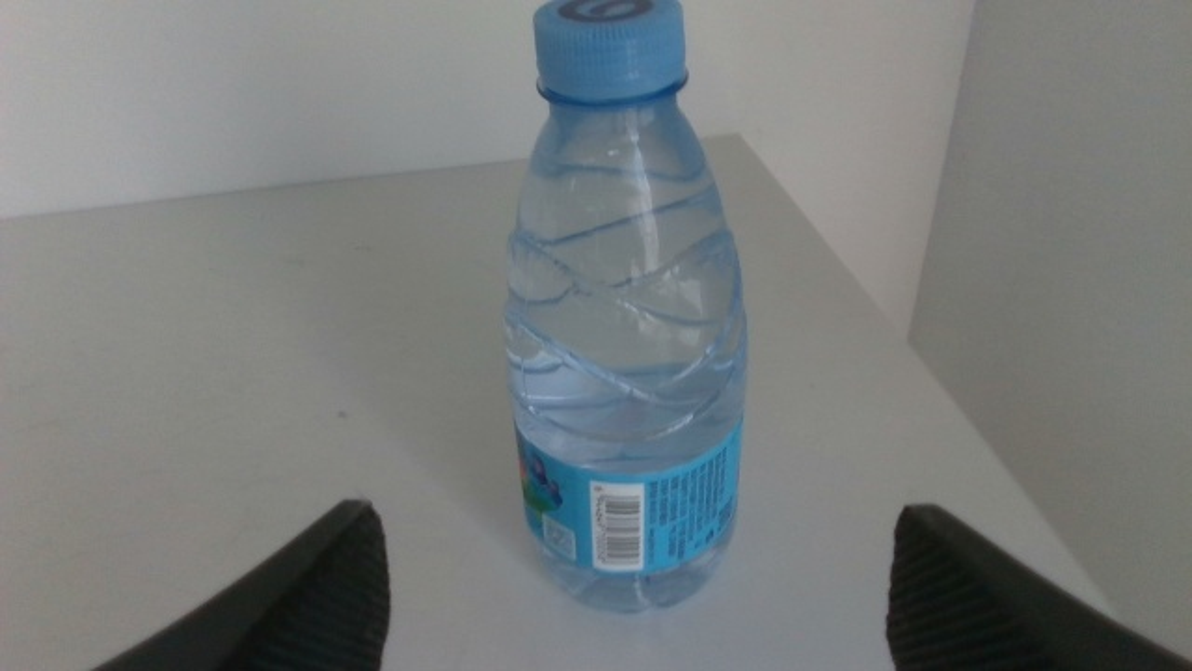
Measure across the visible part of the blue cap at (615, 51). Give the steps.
Real size ≈ 2.9 cm
Edges: (537, 51), (684, 51)
Size in pixels = 684 − 537 = 147 px
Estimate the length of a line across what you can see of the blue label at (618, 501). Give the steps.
Real size ≈ 6.0 cm
Edges: (526, 505), (734, 498)
Size in pixels = √((734 − 526)² + (505 − 498)²) = 208 px
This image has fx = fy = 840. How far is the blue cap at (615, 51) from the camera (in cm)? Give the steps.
Depth = focal length × real size / size in pixels = 840 × 2.9 / 147 = 16.6 cm
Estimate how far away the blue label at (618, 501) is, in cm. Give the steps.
Depth = focal length × real size / size in pixels = 840 × 6.0 / 208 = 24.2 cm
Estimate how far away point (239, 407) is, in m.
0.339
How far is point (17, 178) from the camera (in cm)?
48.8
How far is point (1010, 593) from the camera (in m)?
0.089
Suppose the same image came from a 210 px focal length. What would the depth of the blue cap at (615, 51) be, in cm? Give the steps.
Depth = focal length × real size / size in pixels = 210 × 2.9 / 147 = 4.1 cm
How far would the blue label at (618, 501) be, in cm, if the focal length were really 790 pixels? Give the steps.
Depth = focal length × real size / size in pixels = 790 × 6.0 / 208 = 22.8 cm
